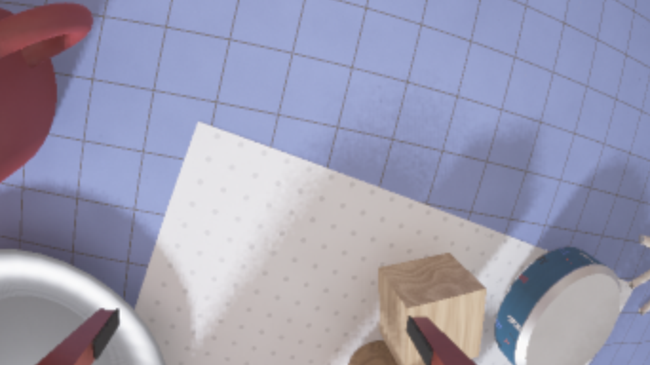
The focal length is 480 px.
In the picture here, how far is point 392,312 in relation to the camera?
235mm

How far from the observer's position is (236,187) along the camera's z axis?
0.725 feet

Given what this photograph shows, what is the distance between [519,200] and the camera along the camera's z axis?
26.1 cm

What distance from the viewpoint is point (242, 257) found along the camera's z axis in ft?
0.762

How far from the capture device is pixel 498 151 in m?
0.248

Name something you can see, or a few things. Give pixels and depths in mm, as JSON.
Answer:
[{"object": "can", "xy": [557, 314], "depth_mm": 249}, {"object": "plate", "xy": [21, 322], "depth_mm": 211}, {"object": "cube", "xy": [432, 297], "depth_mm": 219}]

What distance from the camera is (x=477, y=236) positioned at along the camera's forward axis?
10.27 inches

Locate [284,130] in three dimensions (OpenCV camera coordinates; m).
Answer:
(-0.019, -0.024, 0.219)

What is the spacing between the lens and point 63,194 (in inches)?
7.99

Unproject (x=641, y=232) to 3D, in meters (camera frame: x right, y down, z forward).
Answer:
(0.232, 0.037, 0.299)

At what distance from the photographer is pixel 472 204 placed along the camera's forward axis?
254 millimetres

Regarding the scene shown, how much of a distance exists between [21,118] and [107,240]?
0.272ft
